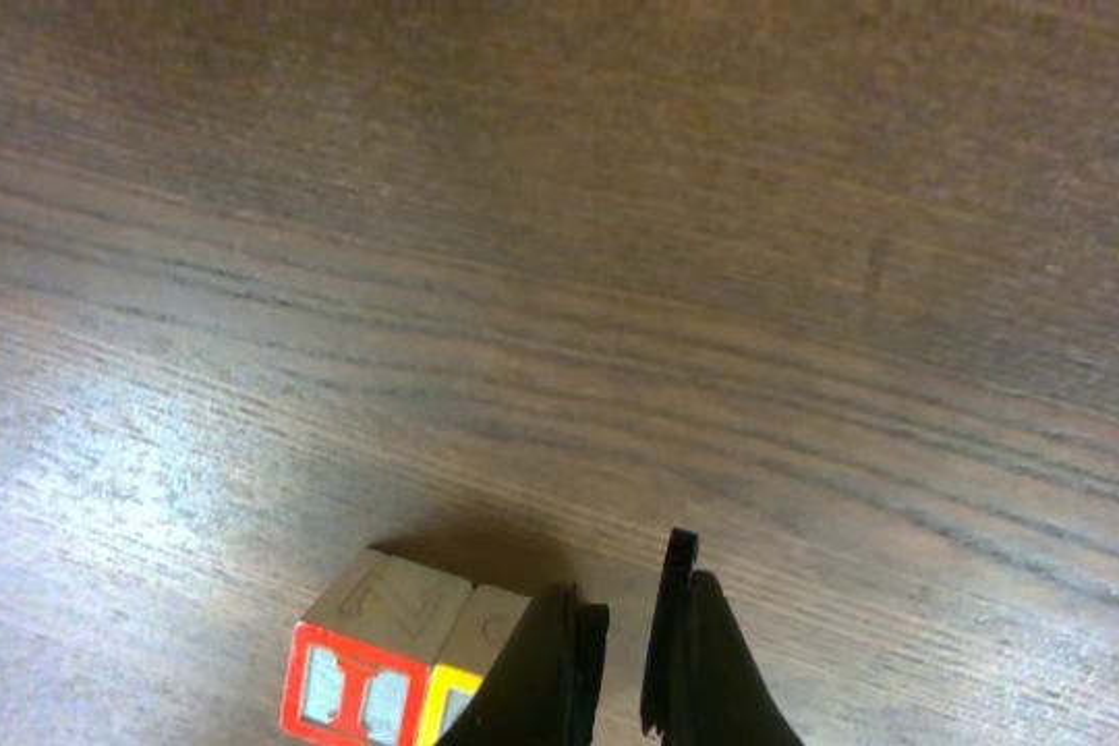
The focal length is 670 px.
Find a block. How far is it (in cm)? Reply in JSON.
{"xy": [376, 624], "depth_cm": 14.3}
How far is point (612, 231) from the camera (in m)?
0.135
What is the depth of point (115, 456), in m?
0.169
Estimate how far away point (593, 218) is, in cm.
13.5
